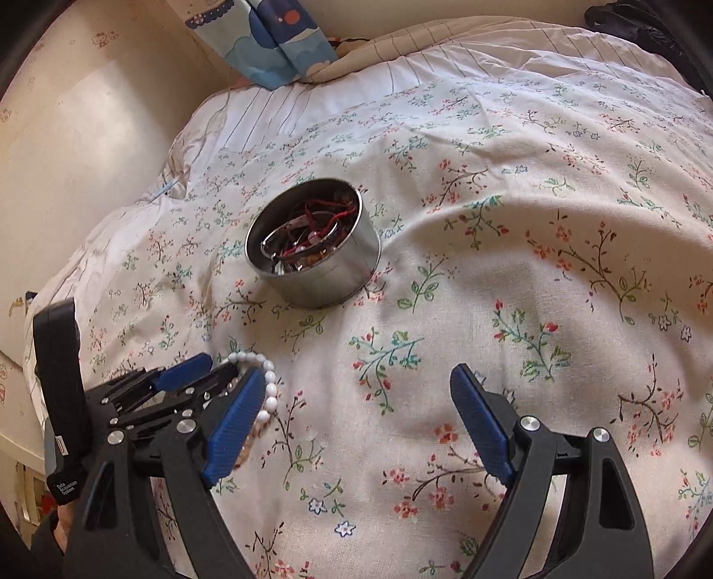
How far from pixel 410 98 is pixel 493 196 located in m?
0.337

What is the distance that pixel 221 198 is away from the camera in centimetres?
38.1

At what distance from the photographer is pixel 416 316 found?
0.523 feet

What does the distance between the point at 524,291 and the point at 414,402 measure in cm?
8.3

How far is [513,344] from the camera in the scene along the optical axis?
123 mm

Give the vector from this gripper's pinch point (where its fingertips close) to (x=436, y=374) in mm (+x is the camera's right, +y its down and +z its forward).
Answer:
(39, 2, 5)

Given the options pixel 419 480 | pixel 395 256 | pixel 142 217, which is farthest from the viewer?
pixel 142 217

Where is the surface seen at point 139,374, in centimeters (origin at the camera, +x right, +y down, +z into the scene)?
(-18.3, 6.3, 16.9)

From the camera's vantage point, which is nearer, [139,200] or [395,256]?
[395,256]

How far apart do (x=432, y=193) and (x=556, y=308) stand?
132 millimetres

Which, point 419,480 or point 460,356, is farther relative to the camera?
point 460,356

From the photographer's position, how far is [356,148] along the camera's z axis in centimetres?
29.1

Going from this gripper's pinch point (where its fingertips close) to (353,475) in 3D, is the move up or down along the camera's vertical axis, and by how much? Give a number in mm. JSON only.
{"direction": "down", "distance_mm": 51}

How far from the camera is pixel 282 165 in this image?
1.247ft

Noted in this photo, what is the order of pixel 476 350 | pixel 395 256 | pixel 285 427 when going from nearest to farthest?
pixel 476 350 → pixel 285 427 → pixel 395 256

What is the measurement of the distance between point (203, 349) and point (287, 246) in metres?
0.124

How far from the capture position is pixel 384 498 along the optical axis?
10.2 cm

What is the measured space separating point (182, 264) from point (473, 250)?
0.354 m

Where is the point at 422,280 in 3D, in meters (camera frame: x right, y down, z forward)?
(0.041, -0.012, 0.172)

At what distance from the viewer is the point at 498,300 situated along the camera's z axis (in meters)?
0.139

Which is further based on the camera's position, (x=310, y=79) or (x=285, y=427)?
(x=310, y=79)

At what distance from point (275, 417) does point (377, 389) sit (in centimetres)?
7.2

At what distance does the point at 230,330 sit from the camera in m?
0.211

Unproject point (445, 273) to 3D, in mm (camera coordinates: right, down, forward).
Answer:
(55, -16, 167)

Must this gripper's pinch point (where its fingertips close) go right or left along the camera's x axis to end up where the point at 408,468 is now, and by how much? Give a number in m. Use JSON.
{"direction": "right", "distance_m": 0.023}

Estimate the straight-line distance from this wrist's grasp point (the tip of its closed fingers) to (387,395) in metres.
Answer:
0.023

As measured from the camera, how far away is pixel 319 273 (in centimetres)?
17.6
